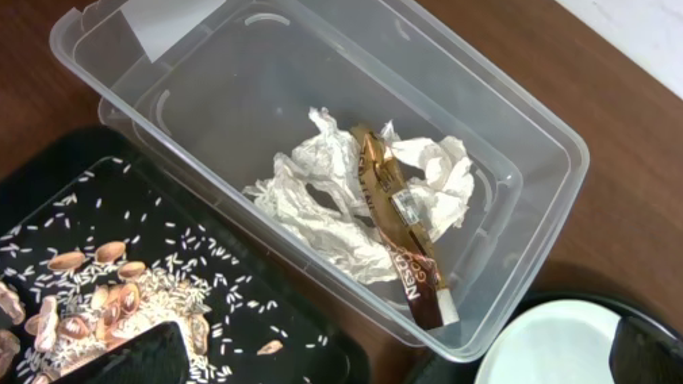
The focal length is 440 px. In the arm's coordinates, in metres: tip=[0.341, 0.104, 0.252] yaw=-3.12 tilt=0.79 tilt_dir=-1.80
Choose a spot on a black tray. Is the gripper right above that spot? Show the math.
Black tray: at (91, 166)
Spot straight below the gripper: (317, 331)
Offset right in the picture ≈ -0.177 m
Offset up in the picture ≈ 0.115 m
Picture right, in the arm's axes = (cos(yaw), sin(yaw)) = (cos(-3.12), sin(-3.12)) = (-1.000, -0.022)
Picture up, in the arm's axes = (-sin(yaw), cos(yaw)) = (0.022, -1.000)
Move = offset right * picture right + offset up * picture up = -0.177 * (-1.000, -0.022) + 0.115 * (0.022, -1.000) = (0.180, -0.111) m
Target = tip + move = (0.341, 0.104) + (0.180, -0.111) = (0.521, -0.007) m
Distance to move = sqrt(0.180^2 + (-0.111)^2) = 0.211 m
Lined up (within 0.02 m)? 0.211 >= 0.02, so no
